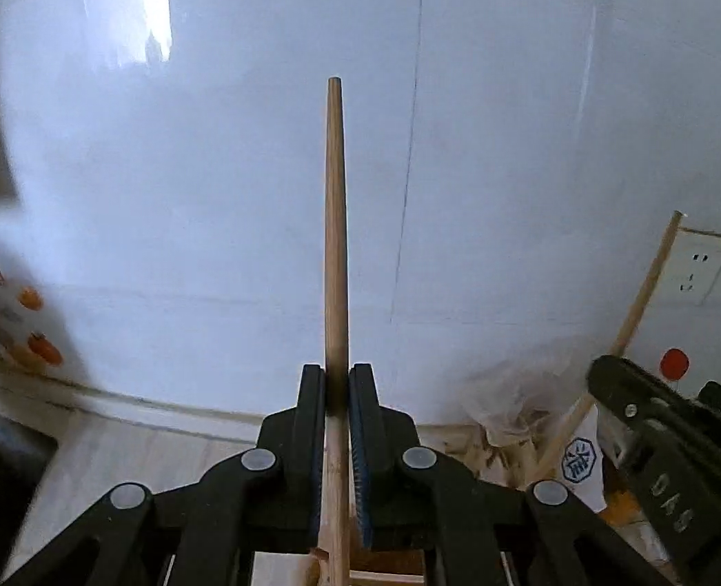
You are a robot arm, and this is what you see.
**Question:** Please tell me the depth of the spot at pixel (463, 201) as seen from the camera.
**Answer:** 308 mm

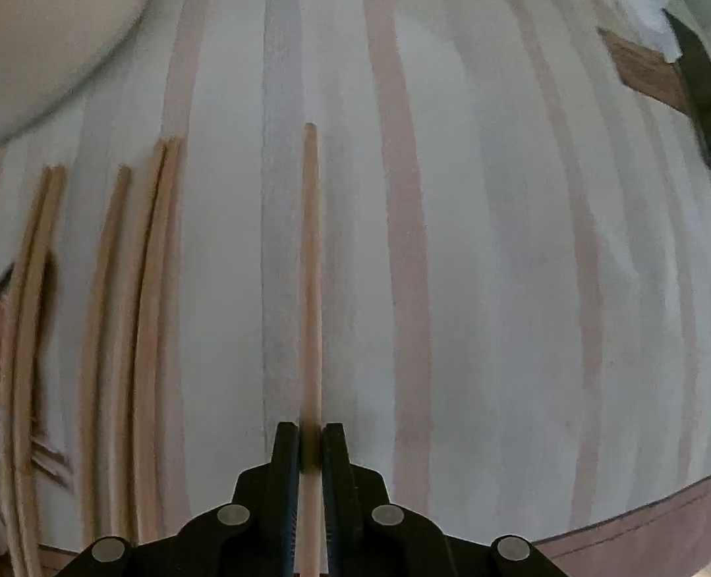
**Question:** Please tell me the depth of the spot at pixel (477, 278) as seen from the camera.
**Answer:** 153 mm

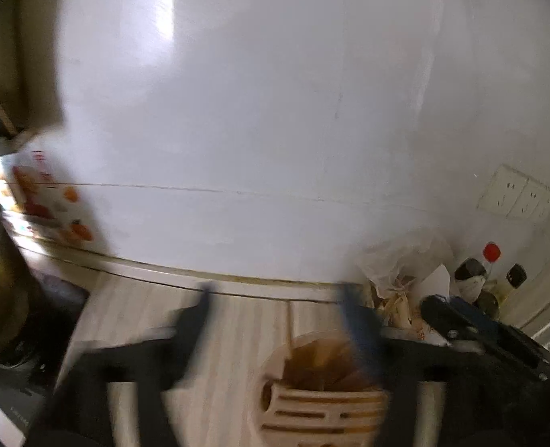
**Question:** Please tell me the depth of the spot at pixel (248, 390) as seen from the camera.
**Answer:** 327 mm

